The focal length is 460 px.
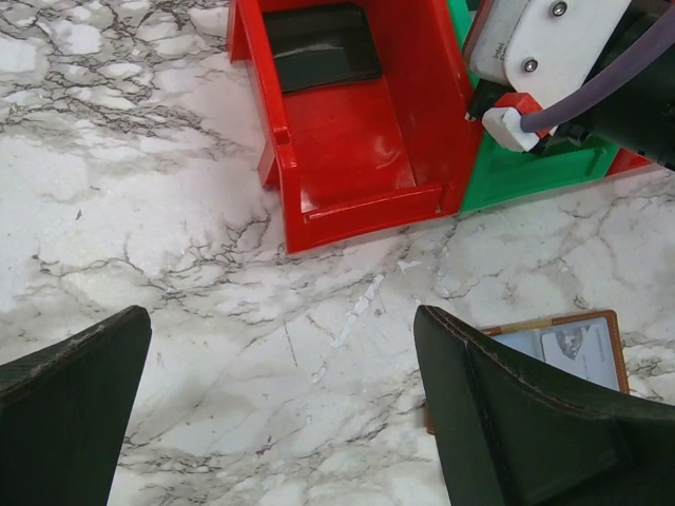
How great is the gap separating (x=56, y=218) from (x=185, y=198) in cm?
7.9

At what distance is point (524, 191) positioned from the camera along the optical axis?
12.61 inches

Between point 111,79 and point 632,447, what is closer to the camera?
point 632,447

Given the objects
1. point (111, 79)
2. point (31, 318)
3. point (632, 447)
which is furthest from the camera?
point (111, 79)

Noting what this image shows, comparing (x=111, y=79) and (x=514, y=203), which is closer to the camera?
(x=111, y=79)

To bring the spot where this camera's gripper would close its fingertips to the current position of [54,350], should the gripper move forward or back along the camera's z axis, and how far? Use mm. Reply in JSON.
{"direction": "back", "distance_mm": 49}

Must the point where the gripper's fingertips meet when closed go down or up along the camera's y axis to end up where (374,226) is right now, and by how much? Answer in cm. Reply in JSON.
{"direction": "up", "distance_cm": 3.7}

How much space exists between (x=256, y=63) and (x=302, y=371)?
0.619 feet

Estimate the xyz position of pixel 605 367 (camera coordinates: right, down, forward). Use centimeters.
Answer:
(20.0, 8.6, 35.2)

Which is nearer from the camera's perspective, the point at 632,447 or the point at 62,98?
the point at 632,447

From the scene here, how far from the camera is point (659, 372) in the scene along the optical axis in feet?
1.228

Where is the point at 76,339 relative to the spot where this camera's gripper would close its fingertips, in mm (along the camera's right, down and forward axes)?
(-45, 0, -43)

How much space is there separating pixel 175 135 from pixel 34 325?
5.79 inches

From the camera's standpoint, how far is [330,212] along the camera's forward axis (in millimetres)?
264

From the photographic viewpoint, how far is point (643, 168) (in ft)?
1.296

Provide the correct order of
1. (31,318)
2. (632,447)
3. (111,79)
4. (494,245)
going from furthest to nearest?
(494,245)
(111,79)
(31,318)
(632,447)

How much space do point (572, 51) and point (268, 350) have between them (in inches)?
8.90

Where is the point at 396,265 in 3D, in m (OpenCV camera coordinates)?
(0.041, 0.009, 0.326)

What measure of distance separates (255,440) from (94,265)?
150 millimetres

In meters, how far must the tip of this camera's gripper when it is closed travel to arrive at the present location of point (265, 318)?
0.154

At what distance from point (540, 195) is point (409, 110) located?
0.130 m

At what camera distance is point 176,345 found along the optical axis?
281 millimetres

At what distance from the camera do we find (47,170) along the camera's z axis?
0.894 ft

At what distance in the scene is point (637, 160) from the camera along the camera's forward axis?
349 mm

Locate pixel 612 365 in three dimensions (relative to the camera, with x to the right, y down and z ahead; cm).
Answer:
(20.6, 8.4, 35.4)

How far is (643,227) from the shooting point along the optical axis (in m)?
0.388

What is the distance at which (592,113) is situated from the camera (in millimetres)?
234
